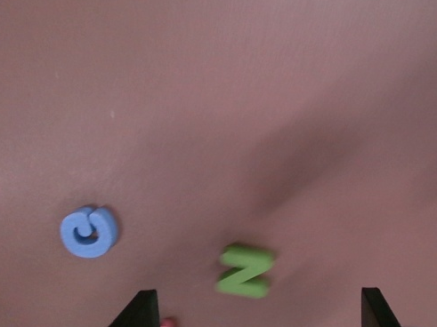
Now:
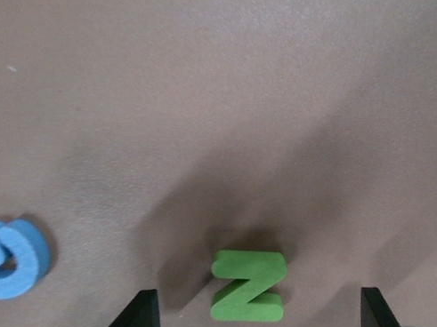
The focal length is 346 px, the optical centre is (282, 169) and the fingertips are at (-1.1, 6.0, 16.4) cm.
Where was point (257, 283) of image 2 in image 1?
[250, 271]
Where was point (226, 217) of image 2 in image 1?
[247, 211]
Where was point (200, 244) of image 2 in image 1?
[221, 233]
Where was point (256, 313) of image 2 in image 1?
[247, 290]
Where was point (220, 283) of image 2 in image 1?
[224, 268]
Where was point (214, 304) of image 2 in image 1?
[217, 281]
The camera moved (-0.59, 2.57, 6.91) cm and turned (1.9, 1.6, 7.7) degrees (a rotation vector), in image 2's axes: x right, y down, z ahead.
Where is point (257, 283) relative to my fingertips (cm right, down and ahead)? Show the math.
Match in image 1: (250, 271)
Lens distortion: small
Corrected for the turn = (250, 271) rotated by (-1.9, -1.6, -7.7) degrees = (255, 288)
Shift in y = 288 - 283 = 5 px, too small to triangulate
Estimated depth: about 14.1 cm
Right of the camera = (x - centre x) * depth / focal length = (257 - 282) * 14.1 / 346 = -1.0 cm
Down from the camera = (y - centre y) * depth / focal length = (283 - 169) * 14.1 / 346 = 4.6 cm
From the fingertips = (right, down, depth) - fingertips = (-1.0, 4.6, 14.1) - (-1.1, 6.0, 16.4) = (0.1, -1.4, -2.3) cm
If I closed now, would that point be between the fingertips? maybe
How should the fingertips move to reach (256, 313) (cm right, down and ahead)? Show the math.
Match in image 1: (247, 290)
Lens distortion: small
Corrected for the turn = (247, 290) rotated by (-1.9, -1.6, -7.7) degrees = (254, 308)
Shift in y = 308 - 313 = -5 px, too small to triangulate
Estimated depth: about 14.5 cm
Right of the camera = (x - centre x) * depth / focal length = (256 - 282) * 14.5 / 346 = -1.1 cm
Down from the camera = (y - centre y) * depth / focal length = (313 - 169) * 14.5 / 346 = 6.0 cm
From the fingertips = (right, down, depth) - fingertips = (-1.1, 6.0, 14.5) - (-1.1, 6.0, 16.4) = (0.0, 0.0, -1.9) cm
If I closed now, would that point be between the fingertips? yes
